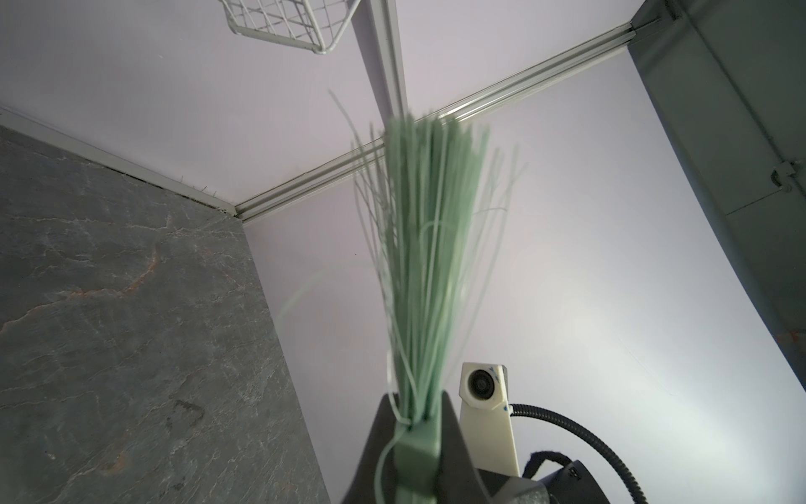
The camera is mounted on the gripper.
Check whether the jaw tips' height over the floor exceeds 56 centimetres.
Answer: nope
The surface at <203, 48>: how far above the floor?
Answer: Its height is 17.4 centimetres.
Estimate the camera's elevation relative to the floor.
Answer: The camera is at 30.3 centimetres.
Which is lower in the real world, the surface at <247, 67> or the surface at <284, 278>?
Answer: It's the surface at <284, 278>.
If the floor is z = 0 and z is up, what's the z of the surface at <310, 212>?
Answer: Its height is 12.6 centimetres.
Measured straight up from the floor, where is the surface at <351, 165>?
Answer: Its height is 25.3 centimetres.
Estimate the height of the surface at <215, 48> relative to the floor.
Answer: Its height is 18.5 centimetres.
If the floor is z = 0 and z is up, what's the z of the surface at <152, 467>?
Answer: It's 0.0 centimetres up.
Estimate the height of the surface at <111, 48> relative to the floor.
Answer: It's 10.7 centimetres up.
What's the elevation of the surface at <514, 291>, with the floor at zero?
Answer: Its height is 47.8 centimetres.
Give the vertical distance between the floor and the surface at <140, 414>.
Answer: It's 0.0 centimetres up.
